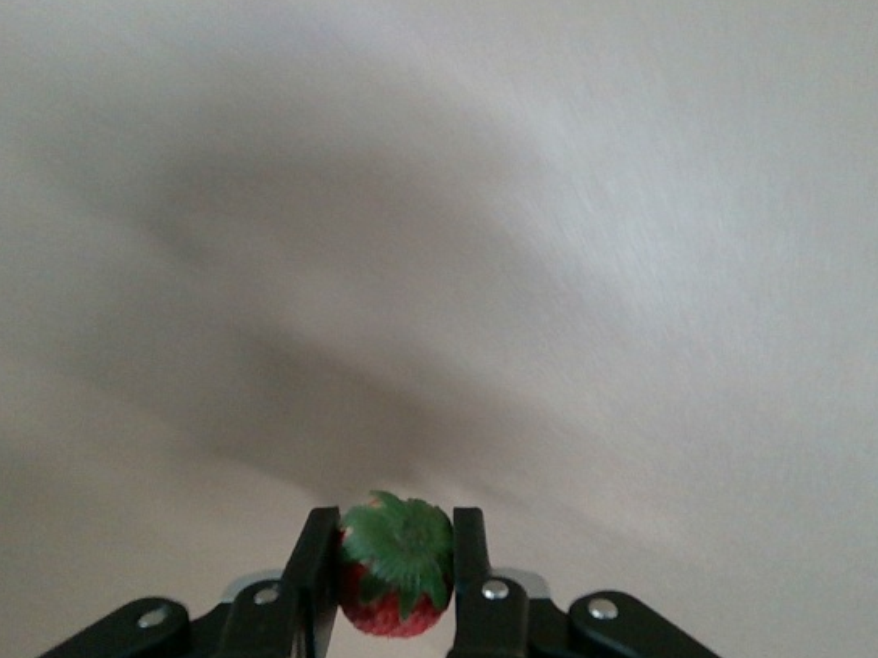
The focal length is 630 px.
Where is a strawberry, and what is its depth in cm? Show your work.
Location: (396, 566)
Endpoints: (397, 495), (397, 637)
Size in the image = 637 - 495 = 142 px
Actual size ≈ 3.1 cm
Distance from the camera = focal length × actual size / size in the image = 630 × 3.1 / 142 = 13.8 cm
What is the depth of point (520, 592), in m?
0.12
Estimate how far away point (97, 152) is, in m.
0.18
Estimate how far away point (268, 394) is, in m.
0.19
